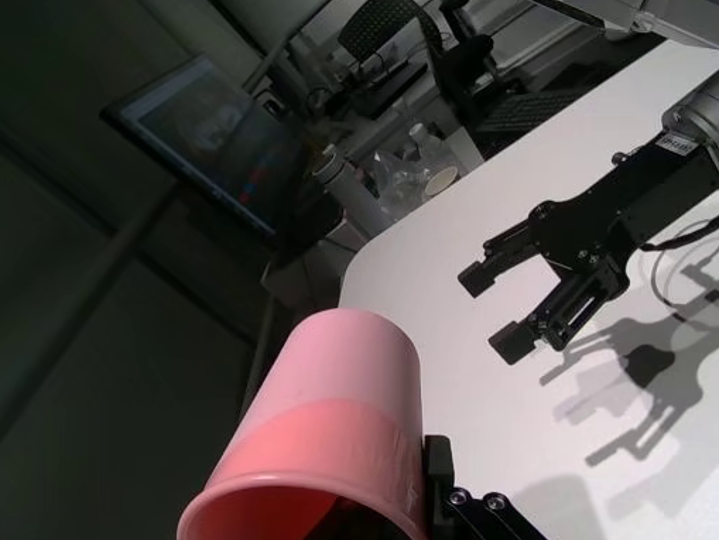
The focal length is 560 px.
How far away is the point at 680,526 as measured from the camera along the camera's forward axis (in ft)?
0.895

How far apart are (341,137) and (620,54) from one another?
1488 mm

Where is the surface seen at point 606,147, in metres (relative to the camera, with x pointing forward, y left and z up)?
(0.576, -0.261, 0.129)

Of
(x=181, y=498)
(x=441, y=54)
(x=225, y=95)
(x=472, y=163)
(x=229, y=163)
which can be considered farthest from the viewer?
(x=441, y=54)

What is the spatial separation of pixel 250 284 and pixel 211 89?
0.510 m

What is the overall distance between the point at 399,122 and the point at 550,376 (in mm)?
1208

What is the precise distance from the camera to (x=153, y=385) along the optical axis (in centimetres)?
115.1

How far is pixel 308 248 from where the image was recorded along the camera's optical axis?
49.91 inches

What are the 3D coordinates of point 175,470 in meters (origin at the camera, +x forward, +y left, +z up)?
(1.059, 0.352, -0.384)

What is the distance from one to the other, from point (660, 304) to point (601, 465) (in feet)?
0.424

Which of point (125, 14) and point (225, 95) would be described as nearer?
point (225, 95)

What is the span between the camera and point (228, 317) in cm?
151.0

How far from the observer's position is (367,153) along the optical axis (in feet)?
5.242

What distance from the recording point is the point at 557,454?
0.357m

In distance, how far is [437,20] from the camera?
3248mm

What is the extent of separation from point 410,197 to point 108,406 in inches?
28.28

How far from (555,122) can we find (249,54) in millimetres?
3136

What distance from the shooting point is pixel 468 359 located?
1.623 feet

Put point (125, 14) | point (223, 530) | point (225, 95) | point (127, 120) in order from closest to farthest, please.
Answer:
point (223, 530) < point (127, 120) < point (225, 95) < point (125, 14)

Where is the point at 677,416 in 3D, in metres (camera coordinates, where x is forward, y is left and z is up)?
(0.316, -0.190, -0.087)

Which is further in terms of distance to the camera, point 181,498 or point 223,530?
point 181,498

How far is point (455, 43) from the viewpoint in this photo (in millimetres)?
3277
